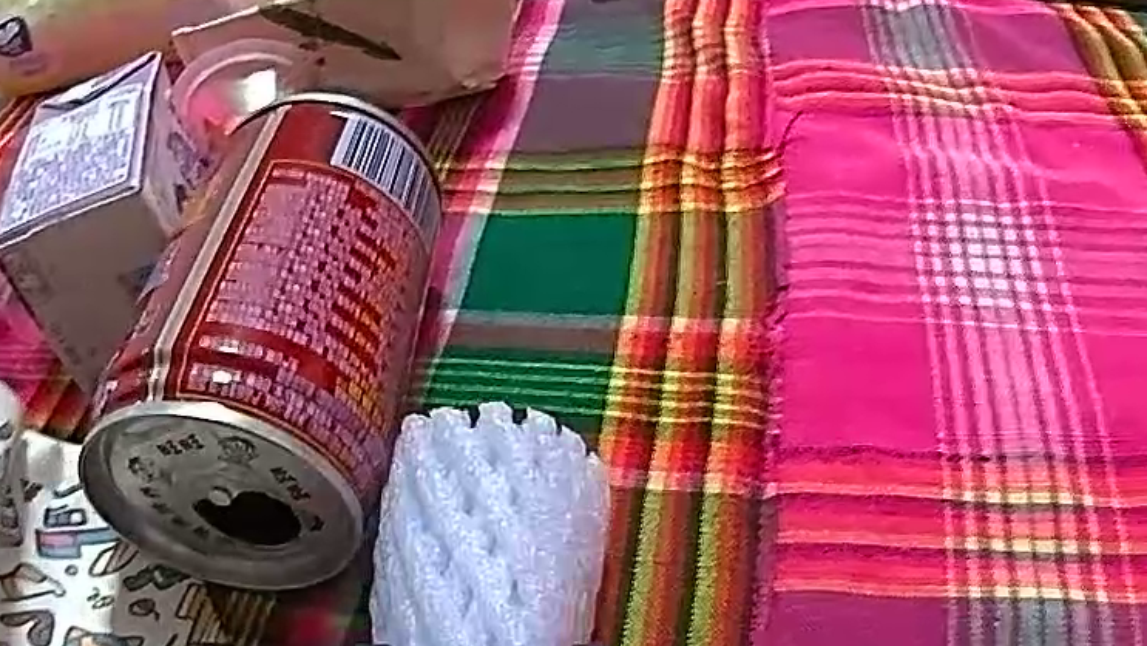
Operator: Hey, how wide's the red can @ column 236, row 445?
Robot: 0.044 m
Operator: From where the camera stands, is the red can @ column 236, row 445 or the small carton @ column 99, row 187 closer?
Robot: the red can
